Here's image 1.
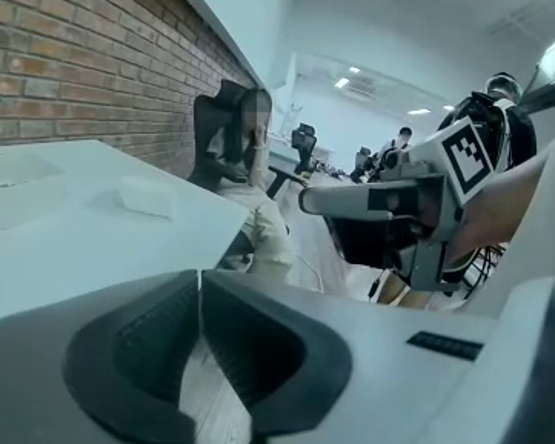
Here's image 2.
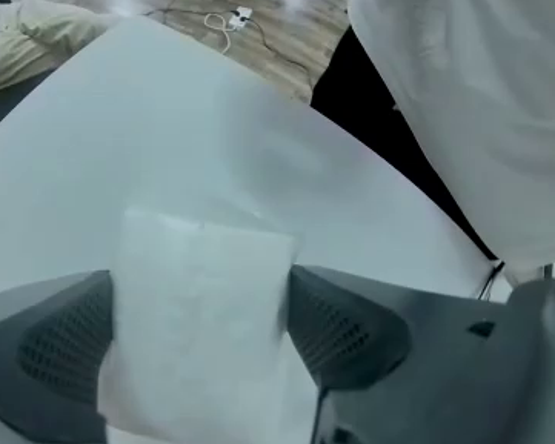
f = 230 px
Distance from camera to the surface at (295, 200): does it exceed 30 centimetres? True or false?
False.
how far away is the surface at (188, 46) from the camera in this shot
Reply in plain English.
Approximately 16.6 centimetres.
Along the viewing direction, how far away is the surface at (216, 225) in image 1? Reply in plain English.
I'd estimate 47.6 centimetres.
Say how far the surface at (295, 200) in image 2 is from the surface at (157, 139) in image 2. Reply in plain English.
I'd say 11.2 centimetres.
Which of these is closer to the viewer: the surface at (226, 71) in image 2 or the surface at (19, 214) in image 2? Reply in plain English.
Going with the surface at (19, 214) in image 2.
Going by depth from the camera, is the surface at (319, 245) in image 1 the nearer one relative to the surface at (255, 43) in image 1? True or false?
False.
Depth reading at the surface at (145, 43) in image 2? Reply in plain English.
Looks like 15.1 centimetres.
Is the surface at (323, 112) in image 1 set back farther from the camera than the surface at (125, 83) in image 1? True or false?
True.
